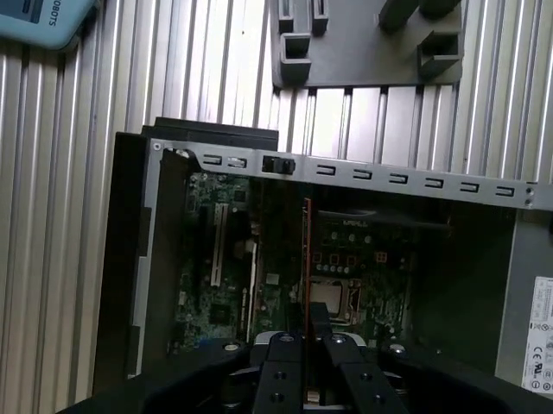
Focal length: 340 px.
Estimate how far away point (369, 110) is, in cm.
37.5
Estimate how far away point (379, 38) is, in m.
0.366
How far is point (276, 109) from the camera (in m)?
0.375
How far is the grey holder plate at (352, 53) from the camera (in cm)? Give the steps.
Real span ≈ 19.1 cm
Opposite edges: (271, 43), (461, 43)
Apparent span = 461 - 271 = 190 px
Distance from the camera = focal length × real span / apparent span = 340 × 19.1 / 190 = 34.2 cm
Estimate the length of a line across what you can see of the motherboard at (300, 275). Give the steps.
Real span ≈ 24.5 cm
Opposite edges: (182, 262), (407, 287)
Apparent span = √((407 - 182)² + (287 - 262)²) = 226 px
